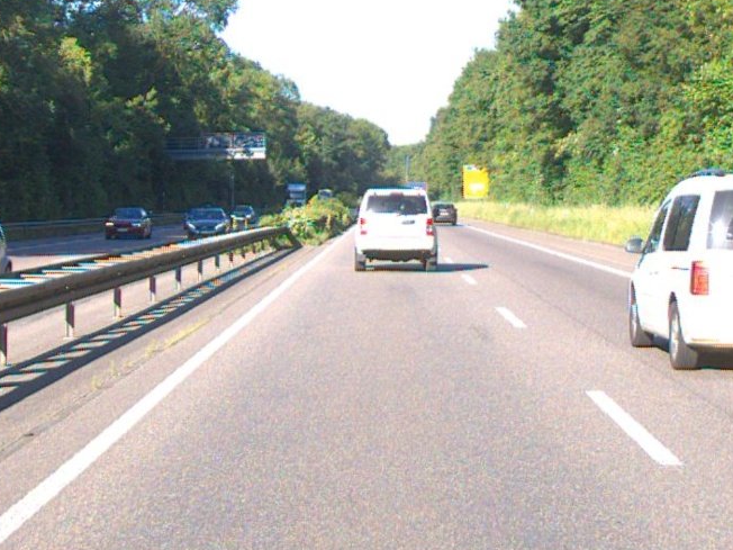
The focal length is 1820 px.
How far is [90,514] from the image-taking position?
9.12 metres

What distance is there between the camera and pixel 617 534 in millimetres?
8548

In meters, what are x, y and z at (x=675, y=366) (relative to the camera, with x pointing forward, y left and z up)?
(17.45, -2.97, -0.84)

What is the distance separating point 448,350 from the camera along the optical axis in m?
19.3

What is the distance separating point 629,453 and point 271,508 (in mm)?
2911

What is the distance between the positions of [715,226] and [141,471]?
6.94m

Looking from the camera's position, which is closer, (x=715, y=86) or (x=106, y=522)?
(x=106, y=522)

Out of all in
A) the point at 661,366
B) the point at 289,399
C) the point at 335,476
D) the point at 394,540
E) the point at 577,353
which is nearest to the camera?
the point at 394,540

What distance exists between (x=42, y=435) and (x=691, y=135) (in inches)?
2668

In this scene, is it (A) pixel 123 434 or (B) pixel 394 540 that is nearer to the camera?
(B) pixel 394 540

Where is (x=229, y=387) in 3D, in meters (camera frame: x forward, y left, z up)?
(15.23, 1.14, -0.89)

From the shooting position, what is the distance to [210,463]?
10910 millimetres

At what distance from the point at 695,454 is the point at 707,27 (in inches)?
2702

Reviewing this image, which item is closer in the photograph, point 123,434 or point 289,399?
point 123,434

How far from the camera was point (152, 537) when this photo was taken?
851 cm

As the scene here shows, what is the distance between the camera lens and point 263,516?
29.8 ft

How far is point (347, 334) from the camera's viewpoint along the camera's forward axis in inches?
839

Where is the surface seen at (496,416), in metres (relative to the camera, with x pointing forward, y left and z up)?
(13.25, -0.95, -0.98)

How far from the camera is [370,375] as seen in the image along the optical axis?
16.5m

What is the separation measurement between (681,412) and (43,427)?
466 centimetres

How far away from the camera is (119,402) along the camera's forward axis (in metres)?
14.0

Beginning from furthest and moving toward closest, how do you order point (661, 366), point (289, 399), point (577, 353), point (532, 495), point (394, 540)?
1. point (577, 353)
2. point (661, 366)
3. point (289, 399)
4. point (532, 495)
5. point (394, 540)

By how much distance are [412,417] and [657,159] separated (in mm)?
64959
